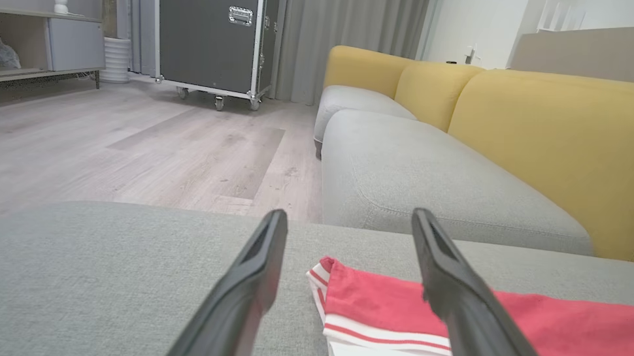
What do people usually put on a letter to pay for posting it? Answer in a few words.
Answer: A postage stamp
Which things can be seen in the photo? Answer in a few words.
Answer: Sofa, cloth, wheeled case, curtain, cabinet, floor
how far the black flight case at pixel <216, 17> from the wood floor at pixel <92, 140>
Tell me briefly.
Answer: 126 cm
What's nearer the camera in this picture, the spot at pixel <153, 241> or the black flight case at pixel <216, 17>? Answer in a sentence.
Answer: It's the spot at pixel <153, 241>.
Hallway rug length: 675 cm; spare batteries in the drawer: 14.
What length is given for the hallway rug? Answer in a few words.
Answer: 675 cm
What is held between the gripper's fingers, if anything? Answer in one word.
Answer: Nothing
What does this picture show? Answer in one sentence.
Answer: A two-fingered gripper is above a grey seat with a red and white cloth on it, in a room with a yellow and grey sofa and a dark wheeled case.
